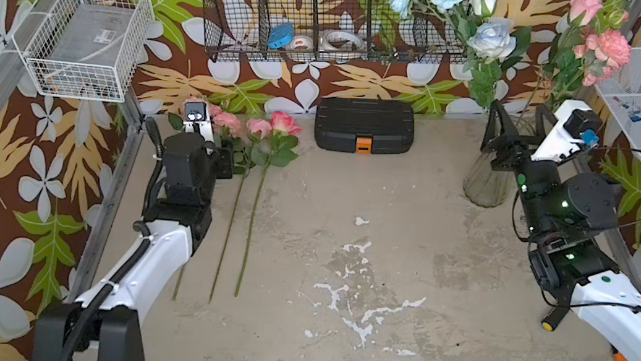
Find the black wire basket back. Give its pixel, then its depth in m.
(274, 11), 0.991 m
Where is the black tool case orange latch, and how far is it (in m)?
(363, 126), 1.150 m
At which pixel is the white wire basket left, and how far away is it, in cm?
(84, 40), 86.5 cm
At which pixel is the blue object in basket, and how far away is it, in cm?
(280, 36), 96.4 cm
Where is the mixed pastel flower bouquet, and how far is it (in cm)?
(490, 41), 78.7 cm
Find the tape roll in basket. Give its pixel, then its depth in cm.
(339, 38), 99.8 cm
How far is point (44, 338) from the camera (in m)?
0.438
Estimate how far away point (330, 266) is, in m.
0.961
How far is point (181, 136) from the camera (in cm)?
68.1
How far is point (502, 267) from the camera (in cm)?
96.1
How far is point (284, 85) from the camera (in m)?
1.191
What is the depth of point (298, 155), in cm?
115.0
